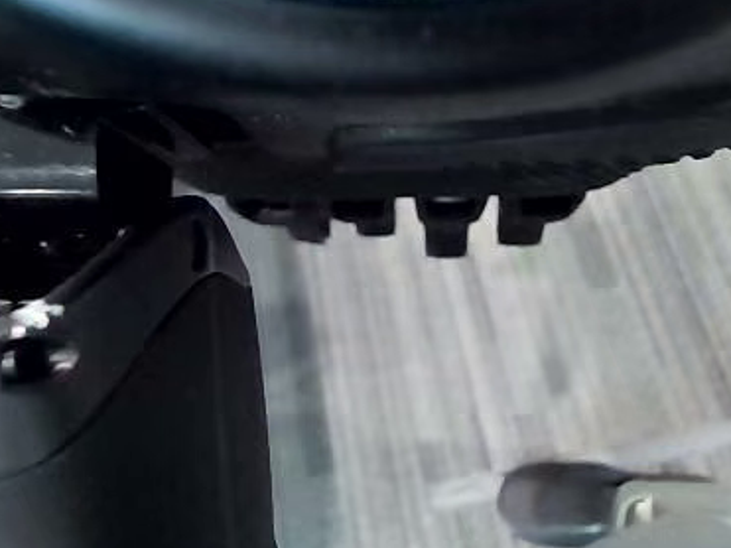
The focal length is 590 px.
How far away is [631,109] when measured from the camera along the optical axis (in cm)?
6.2

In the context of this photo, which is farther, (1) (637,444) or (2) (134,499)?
(1) (637,444)

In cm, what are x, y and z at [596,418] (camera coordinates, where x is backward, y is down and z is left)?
(-57.4, 13.7, -21.8)

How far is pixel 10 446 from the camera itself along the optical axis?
46 mm

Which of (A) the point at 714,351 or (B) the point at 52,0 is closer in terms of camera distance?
(B) the point at 52,0

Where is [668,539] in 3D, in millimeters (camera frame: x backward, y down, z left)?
(-83, 36, -41)

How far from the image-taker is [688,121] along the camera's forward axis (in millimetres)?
66

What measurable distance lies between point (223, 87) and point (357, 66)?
0.48 inches

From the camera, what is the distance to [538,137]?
2.58 inches

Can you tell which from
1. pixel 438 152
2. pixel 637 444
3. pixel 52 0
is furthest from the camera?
pixel 637 444

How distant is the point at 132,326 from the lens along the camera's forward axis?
0.06m

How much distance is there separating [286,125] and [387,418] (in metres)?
0.57

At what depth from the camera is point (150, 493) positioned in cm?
5.8

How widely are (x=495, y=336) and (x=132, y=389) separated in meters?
0.57

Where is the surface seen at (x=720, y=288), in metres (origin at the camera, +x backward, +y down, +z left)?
(-0.602, 0.014, -0.350)

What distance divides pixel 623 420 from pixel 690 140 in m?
0.56

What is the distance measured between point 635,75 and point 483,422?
55.8 cm

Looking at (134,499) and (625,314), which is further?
(625,314)

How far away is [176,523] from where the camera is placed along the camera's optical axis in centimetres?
6.0

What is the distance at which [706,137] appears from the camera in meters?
0.07

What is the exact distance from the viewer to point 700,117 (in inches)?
2.57

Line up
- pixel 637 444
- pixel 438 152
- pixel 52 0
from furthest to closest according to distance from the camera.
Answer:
pixel 637 444 > pixel 438 152 > pixel 52 0
